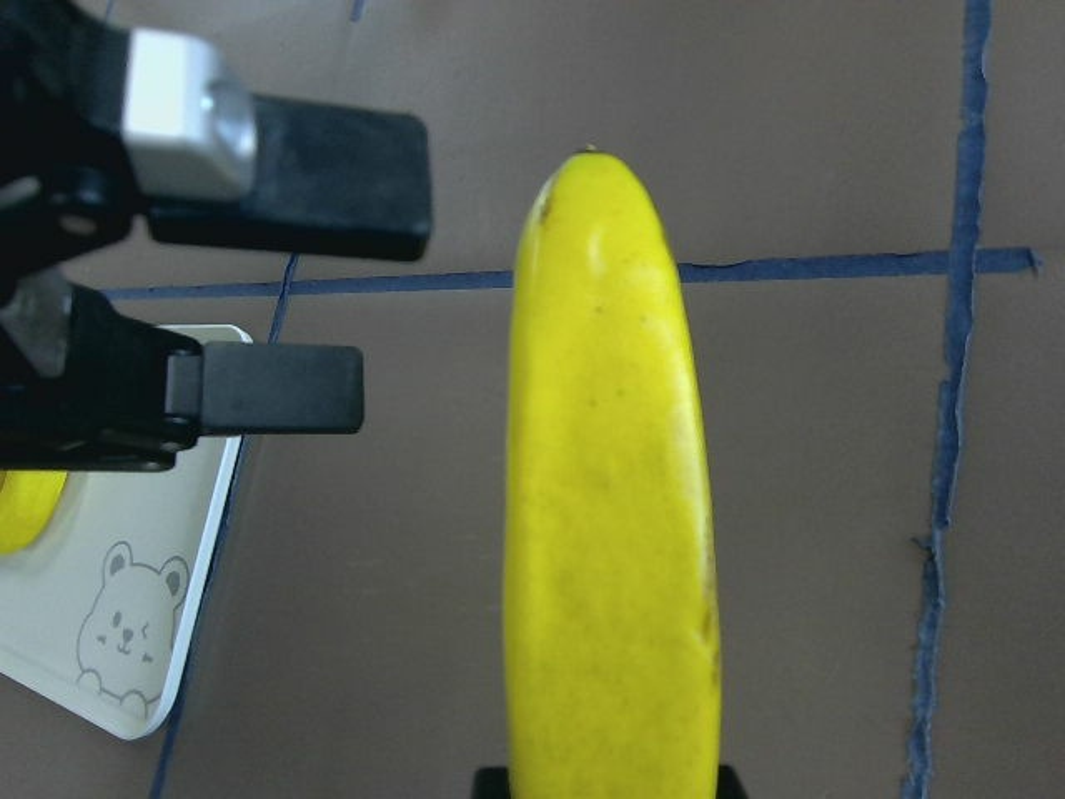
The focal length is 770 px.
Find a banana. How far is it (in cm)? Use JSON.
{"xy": [611, 640], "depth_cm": 10.5}
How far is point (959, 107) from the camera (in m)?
0.32
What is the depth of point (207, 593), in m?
0.48
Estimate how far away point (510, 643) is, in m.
0.11
